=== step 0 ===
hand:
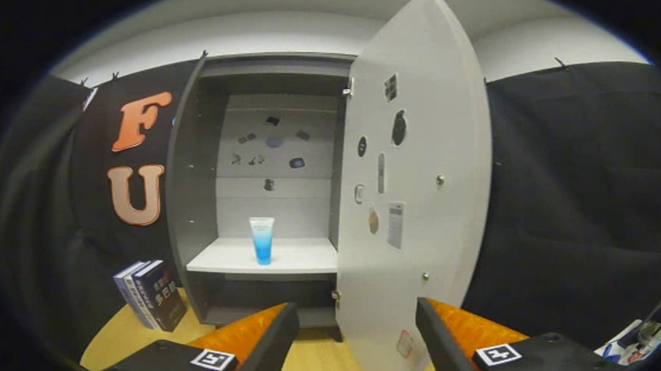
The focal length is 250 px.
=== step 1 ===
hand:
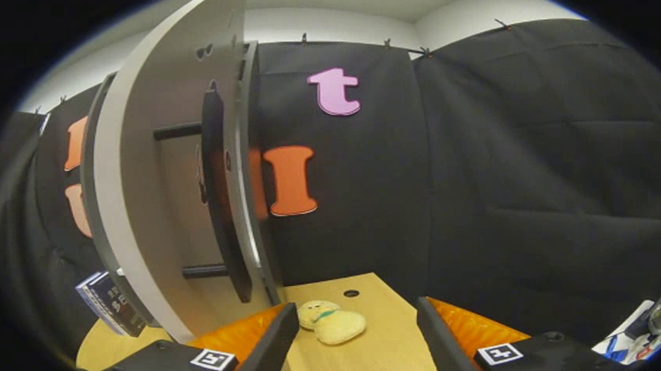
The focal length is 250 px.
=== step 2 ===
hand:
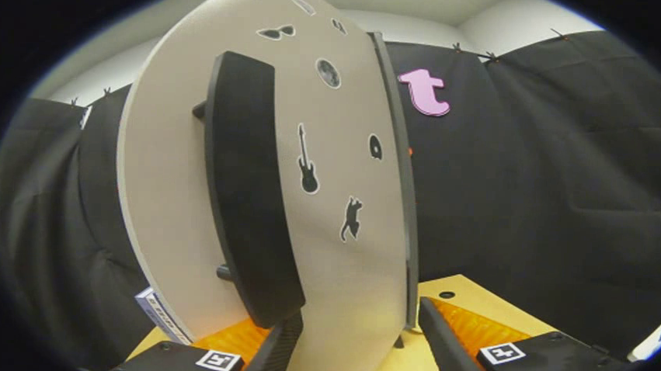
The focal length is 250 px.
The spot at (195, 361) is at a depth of 62 mm.
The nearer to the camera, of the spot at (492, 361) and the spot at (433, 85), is the spot at (492, 361).
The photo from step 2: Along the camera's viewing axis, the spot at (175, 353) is 64 mm out.
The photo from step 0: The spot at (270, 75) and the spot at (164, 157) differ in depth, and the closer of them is the spot at (270, 75).
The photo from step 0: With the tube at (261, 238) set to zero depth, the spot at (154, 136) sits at 213 mm.
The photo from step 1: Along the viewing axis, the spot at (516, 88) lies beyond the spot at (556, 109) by 133 mm.
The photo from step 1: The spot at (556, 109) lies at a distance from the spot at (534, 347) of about 1038 mm.
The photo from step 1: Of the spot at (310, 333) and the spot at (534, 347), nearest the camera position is the spot at (534, 347).
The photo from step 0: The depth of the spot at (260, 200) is 782 mm.
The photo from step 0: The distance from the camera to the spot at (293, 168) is 805 mm.
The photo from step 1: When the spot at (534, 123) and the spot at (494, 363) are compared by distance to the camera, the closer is the spot at (494, 363).
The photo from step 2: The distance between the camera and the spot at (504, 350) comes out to 59 mm.
